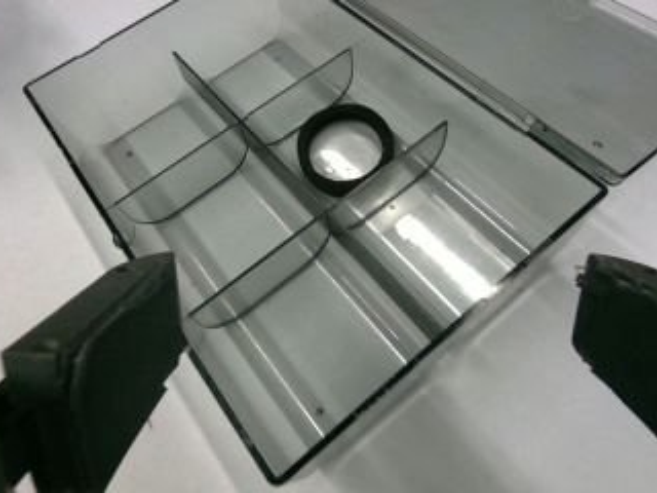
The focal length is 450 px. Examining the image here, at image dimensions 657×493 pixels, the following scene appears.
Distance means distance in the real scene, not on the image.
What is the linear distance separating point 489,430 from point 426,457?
2.3 cm

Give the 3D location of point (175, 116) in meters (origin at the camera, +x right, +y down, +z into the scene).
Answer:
(-0.076, -0.065, 0.224)

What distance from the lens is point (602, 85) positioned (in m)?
0.199

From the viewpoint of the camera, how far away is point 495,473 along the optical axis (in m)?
0.138

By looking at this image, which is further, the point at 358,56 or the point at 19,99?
the point at 19,99

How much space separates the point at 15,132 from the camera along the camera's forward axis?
23.8cm

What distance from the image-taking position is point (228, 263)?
0.603 ft

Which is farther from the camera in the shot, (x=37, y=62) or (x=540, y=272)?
(x=37, y=62)

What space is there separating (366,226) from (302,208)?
0.093ft

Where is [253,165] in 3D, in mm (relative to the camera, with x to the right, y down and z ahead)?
(-34, -37, 202)

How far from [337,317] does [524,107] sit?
0.415ft

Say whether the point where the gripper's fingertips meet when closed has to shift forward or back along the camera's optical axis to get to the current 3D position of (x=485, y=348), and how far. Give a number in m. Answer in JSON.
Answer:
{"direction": "forward", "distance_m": 0.043}

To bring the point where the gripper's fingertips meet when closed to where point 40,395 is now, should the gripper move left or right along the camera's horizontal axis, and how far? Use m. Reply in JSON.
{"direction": "left", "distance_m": 0.048}

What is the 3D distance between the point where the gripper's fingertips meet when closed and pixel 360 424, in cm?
6.5

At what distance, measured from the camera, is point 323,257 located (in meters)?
0.179

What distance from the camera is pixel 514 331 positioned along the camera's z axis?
0.156m

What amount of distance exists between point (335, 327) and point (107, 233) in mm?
113

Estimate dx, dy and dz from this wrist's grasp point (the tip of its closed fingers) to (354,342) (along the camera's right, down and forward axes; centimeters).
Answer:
(-0.2, 2.8, 5.1)

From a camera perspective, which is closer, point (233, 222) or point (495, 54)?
point (233, 222)

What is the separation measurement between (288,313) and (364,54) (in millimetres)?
139

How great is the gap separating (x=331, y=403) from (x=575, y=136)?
0.151 meters

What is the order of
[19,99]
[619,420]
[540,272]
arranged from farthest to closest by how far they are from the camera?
1. [19,99]
2. [540,272]
3. [619,420]

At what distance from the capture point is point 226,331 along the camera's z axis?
172 mm

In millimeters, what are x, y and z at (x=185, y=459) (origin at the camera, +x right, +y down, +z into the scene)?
(-49, 73, 153)

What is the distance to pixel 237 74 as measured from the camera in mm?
233

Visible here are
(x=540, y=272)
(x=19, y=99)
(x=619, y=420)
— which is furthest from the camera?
(x=19, y=99)

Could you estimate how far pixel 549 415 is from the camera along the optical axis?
0.143 meters
